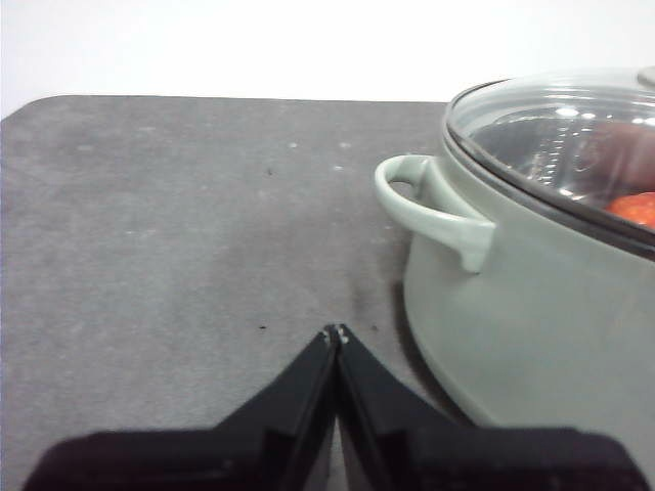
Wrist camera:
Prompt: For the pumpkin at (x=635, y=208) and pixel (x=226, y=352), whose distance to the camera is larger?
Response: Pixel (x=226, y=352).

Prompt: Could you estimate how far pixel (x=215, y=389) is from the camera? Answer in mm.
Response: 263 mm.

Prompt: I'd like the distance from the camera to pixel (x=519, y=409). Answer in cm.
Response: 20.1 cm.

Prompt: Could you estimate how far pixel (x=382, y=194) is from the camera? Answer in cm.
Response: 20.1 cm.

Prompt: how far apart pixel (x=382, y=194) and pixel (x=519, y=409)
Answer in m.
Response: 0.110 m.

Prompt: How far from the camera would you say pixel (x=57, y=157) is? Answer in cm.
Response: 51.2 cm.

